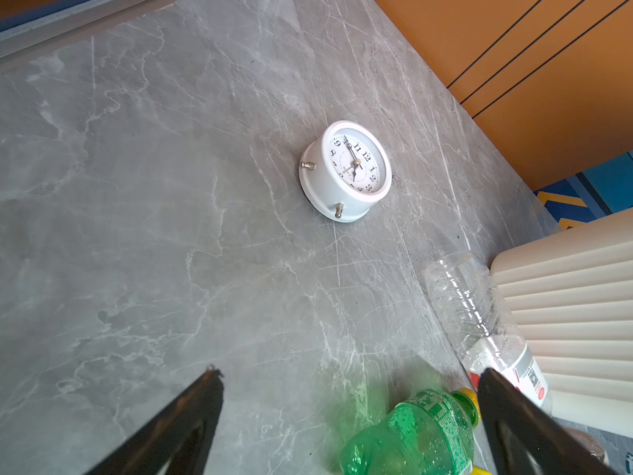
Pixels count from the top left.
Aligning the claw with the label seen at (436, 403) in the end effector's frame takes 0.073 m right and 0.131 m down.
Along the gripper's pointing direction, the label seen at (436, 403) lies ahead of the fingertips by 0.077 m.
To aim the arm at the white alarm clock seen at (343, 172), jog it 0.005 m left and 0.024 m up.
To reach the green bottle seen at (420, 441), the hand has to go right.
